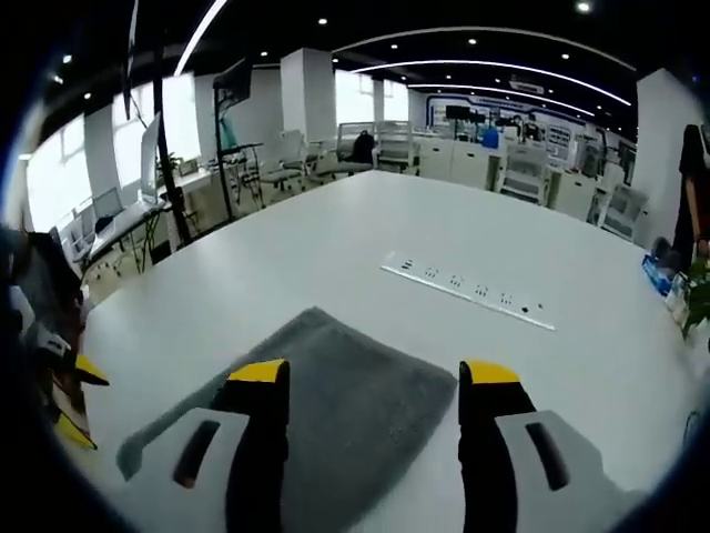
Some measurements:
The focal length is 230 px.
- Camera-wise, the surface at (372, 96) or the surface at (489, 187), which is closer?
- The surface at (489, 187).
- Report the depth value at the surface at (322, 88). Use cm.
- About 343 cm.
- How far does the surface at (529, 198) sit from the surface at (372, 96)? Use cm.
- I'd say 521 cm.
